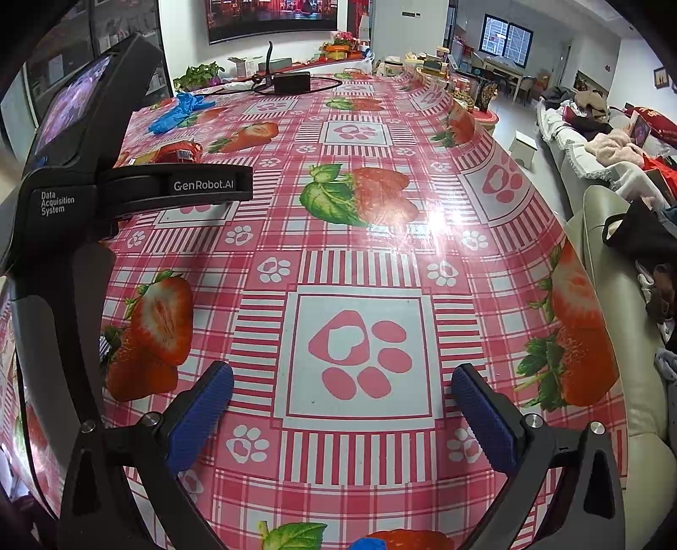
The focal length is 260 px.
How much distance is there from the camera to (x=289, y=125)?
26.3 centimetres

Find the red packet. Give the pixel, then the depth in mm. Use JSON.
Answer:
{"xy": [178, 152], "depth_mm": 192}

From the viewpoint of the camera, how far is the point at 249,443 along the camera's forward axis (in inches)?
3.68

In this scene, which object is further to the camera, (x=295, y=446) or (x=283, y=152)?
(x=283, y=152)

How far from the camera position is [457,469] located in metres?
0.085

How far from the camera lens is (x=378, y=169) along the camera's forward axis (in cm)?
20.4

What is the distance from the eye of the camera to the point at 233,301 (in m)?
0.132

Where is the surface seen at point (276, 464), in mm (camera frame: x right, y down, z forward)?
(-27, 73, 89)

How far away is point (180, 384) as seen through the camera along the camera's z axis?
10.5cm

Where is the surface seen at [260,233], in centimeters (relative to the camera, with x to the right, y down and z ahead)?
(-5.2, -3.5, 16.0)

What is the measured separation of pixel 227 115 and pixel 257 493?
436 mm

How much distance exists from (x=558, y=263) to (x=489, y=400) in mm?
92

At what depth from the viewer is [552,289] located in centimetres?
10.9

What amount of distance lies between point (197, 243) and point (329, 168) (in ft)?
0.398

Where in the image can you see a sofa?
(609, 271)

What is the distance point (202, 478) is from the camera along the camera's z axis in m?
0.081

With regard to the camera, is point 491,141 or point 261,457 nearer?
point 261,457

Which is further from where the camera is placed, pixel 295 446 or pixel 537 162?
pixel 537 162

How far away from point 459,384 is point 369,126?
28.3cm
